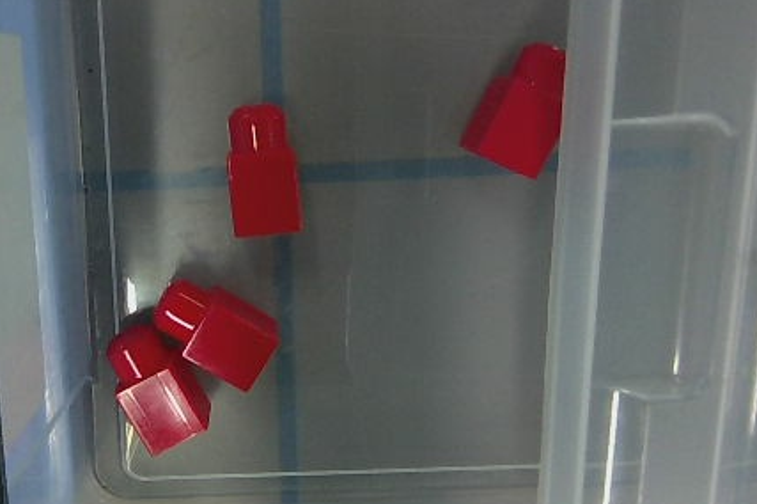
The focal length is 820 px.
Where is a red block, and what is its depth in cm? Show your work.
Position in the image: (231, 339)
Endpoints: (160, 298), (266, 359)
Span in the image = sqrt((266 - 160)^2 + (359 - 298)^2) = 122 px
Real span: about 5.8 cm
Distance from the camera = focal length * real span / span in the image = 820 * 5.8 / 122 = 39.0 cm
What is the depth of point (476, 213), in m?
0.412
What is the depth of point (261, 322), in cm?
39.4
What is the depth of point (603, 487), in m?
0.449
